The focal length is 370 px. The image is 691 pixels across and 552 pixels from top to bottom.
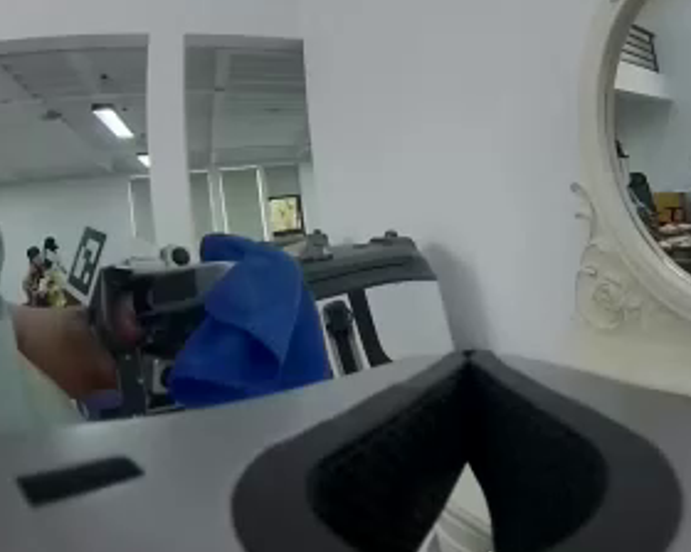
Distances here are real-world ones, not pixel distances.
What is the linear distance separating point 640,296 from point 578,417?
657 mm

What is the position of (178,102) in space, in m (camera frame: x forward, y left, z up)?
(2.156, 1.071, 0.983)

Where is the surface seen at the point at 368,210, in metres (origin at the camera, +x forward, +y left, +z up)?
(1.661, -0.098, 0.285)

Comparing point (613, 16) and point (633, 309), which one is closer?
point (613, 16)

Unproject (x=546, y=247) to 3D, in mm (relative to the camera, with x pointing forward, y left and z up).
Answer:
(739, -434, 46)

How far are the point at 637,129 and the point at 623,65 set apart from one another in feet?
0.413

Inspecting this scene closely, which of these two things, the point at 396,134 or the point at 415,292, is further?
the point at 396,134

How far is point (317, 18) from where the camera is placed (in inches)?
76.33

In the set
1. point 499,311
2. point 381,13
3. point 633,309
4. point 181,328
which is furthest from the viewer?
point 381,13

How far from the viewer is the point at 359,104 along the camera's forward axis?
1.544m

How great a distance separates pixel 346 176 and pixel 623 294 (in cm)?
148.6

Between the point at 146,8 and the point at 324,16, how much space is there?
123.4 centimetres

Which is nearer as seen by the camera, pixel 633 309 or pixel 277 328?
pixel 277 328

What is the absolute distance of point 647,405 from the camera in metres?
0.064

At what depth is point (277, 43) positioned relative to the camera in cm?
237.0

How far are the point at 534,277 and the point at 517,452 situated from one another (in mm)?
817

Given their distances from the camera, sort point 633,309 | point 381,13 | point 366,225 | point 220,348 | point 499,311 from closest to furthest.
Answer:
1. point 220,348
2. point 633,309
3. point 499,311
4. point 381,13
5. point 366,225

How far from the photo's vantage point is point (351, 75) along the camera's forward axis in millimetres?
1571

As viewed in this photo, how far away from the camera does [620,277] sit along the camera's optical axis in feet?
1.835

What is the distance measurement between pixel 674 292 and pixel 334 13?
1.944 meters

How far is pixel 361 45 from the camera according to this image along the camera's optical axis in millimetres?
1418

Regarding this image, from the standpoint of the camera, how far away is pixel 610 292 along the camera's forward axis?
0.582 meters

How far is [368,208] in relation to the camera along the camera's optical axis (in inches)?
65.14
